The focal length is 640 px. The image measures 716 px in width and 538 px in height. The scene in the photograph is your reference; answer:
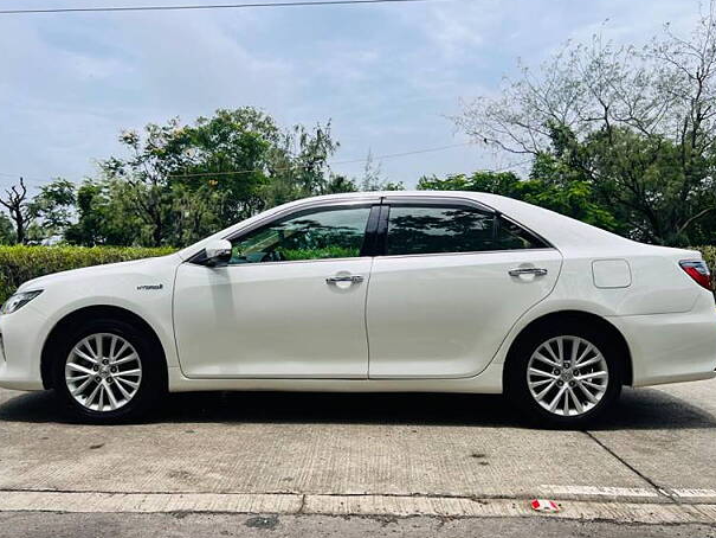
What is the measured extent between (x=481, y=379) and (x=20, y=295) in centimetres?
321

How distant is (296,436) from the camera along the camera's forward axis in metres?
4.12

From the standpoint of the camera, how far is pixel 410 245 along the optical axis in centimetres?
438

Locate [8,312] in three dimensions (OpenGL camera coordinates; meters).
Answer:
(-2.44, -0.30, -4.45)

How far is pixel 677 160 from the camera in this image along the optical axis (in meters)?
23.2

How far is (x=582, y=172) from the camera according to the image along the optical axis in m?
24.6

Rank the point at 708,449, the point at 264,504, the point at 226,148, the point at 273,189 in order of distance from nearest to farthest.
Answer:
the point at 264,504
the point at 708,449
the point at 273,189
the point at 226,148

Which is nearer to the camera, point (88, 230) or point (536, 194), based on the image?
point (536, 194)

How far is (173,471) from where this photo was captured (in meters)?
3.48

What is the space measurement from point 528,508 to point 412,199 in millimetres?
2250

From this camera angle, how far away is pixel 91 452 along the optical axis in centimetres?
380

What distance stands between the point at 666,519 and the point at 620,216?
24.7 m

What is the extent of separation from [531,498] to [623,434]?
144cm

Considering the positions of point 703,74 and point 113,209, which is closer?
point 703,74

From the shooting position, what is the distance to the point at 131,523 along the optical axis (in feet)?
9.31

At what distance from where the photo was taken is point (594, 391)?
4261 millimetres

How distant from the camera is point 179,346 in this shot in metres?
4.30

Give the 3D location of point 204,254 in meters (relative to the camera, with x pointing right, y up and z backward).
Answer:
(-1.06, 0.10, -4.39)

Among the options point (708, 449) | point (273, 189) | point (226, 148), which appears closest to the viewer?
point (708, 449)

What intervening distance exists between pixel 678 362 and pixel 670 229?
23168 mm

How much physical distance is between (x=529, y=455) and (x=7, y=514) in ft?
8.98

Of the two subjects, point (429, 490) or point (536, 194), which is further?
point (536, 194)

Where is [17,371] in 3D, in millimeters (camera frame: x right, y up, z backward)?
(-2333, -701, -4365)
